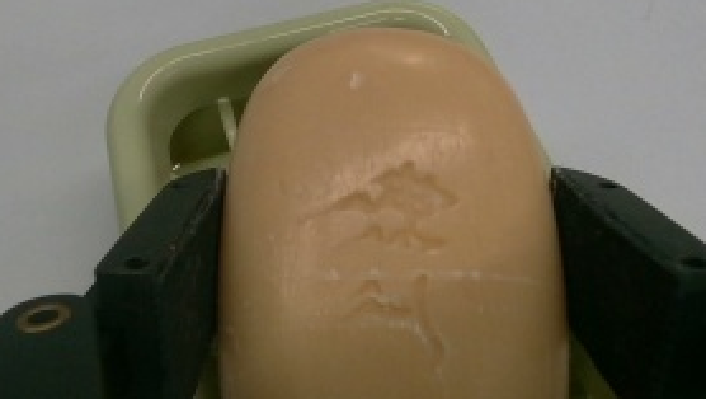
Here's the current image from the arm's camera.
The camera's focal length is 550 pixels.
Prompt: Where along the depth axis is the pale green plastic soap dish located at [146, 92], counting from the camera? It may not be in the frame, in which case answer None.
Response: 11.5 centimeters

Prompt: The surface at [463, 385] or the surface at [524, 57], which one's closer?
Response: the surface at [463, 385]

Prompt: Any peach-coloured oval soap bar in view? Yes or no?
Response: yes

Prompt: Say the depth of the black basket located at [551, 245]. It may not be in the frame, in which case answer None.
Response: None

